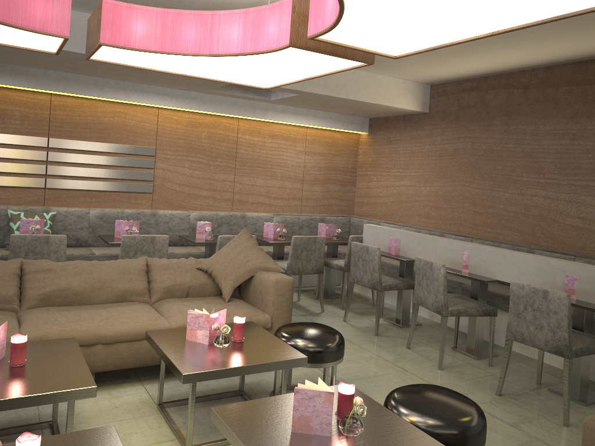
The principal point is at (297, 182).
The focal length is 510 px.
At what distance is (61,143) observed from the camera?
518cm

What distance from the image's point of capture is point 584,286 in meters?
3.33

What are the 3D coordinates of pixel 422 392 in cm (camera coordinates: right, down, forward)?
(53, 89, 219)

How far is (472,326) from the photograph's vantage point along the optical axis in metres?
4.14

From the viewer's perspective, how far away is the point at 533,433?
2.85m

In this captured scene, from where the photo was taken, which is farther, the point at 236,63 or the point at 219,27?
the point at 236,63

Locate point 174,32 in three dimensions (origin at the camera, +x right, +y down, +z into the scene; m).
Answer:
(-0.62, -0.75, 2.58)

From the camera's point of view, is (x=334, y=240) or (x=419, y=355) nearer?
(x=419, y=355)

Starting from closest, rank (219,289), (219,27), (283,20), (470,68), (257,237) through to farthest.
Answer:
(283,20) → (219,27) → (219,289) → (470,68) → (257,237)

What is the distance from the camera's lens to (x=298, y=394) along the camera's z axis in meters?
1.84

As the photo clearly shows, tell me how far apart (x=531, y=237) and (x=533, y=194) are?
0.40m

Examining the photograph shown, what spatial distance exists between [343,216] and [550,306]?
12.7 feet

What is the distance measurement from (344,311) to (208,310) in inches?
84.1

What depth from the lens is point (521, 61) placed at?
4.62 meters

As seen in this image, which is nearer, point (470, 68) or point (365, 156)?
point (470, 68)

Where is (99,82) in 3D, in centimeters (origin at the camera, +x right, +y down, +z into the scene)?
(-200, -101, 517)

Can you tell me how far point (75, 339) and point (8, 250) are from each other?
257 centimetres

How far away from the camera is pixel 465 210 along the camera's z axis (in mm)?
5440

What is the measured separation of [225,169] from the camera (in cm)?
611

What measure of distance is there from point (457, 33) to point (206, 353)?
6.15 feet

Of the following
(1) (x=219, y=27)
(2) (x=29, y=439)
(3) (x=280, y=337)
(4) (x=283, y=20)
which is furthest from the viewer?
(3) (x=280, y=337)

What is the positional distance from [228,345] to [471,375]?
1.95 m

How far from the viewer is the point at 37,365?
227 cm
